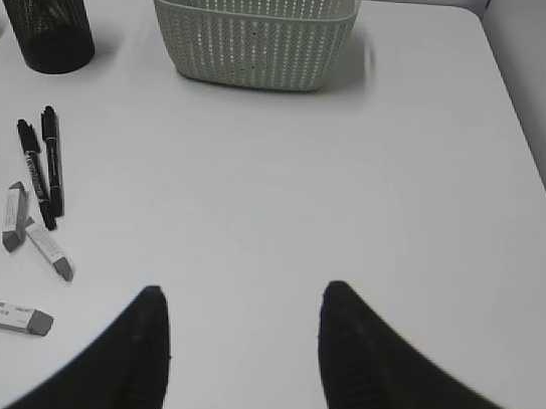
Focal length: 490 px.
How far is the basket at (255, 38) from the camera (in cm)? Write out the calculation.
True size ~ 18.4 cm
Opposite edges: (164, 45), (349, 45)
Size in pixels = 349 - 164 = 185 px
Distance = focal length * true size / size in pixels = 490 * 18.4 / 185 = 48.7 cm
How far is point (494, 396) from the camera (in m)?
0.335
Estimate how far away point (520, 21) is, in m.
0.556
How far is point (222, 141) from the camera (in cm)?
47.3
